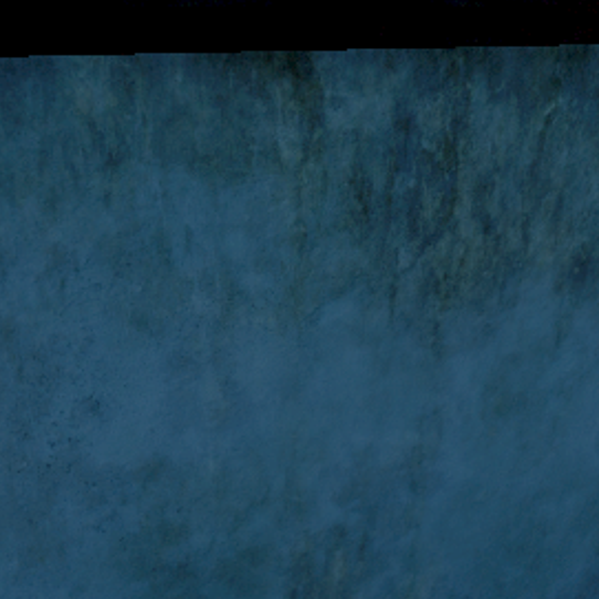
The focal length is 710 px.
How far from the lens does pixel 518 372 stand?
2.45m

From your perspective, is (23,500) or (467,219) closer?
(23,500)

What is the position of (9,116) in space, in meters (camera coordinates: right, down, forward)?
(-0.61, -0.38, 1.52)

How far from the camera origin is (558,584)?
299cm

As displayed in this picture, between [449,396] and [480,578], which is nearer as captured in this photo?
[449,396]

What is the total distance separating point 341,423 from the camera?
2.18m

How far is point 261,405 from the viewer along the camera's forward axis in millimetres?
2026

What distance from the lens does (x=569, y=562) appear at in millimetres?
2972

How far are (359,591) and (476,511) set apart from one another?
20.9 inches

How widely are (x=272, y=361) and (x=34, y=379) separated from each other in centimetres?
65

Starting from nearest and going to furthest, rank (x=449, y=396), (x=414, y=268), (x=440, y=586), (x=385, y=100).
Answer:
(x=385, y=100)
(x=414, y=268)
(x=449, y=396)
(x=440, y=586)

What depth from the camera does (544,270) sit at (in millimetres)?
2351

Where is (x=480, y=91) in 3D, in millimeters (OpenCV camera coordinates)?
(480, -544, 2029)

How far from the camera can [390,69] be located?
189cm

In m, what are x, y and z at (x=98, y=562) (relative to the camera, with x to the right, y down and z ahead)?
(-0.59, 0.77, 1.94)

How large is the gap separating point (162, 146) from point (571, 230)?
1355mm

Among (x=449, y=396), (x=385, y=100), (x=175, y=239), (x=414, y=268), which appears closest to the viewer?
(x=175, y=239)

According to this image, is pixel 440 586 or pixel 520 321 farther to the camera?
pixel 440 586

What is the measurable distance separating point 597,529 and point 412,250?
1.70m

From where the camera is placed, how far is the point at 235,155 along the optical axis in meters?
1.77

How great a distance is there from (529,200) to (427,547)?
126 cm

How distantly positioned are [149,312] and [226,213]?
0.32 m

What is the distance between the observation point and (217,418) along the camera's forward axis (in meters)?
1.97
